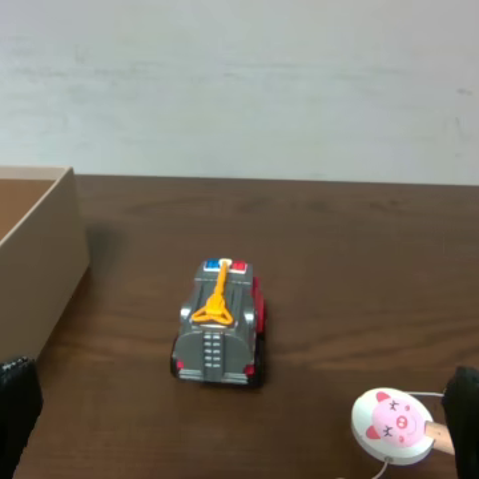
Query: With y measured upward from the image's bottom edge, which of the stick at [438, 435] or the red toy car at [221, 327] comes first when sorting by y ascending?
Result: the stick
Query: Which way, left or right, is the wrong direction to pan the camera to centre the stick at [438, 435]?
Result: left
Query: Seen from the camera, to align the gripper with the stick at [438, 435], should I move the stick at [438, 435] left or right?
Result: left
